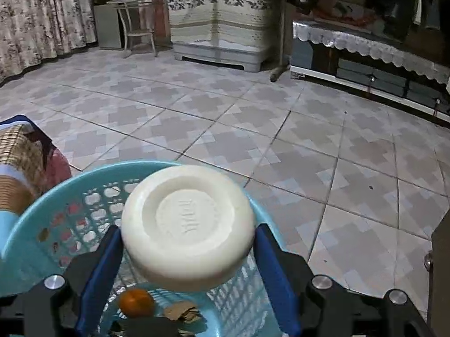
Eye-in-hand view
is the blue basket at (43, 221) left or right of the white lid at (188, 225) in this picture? Left.
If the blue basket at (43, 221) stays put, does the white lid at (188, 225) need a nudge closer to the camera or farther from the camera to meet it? Farther.
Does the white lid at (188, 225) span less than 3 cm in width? Nope.
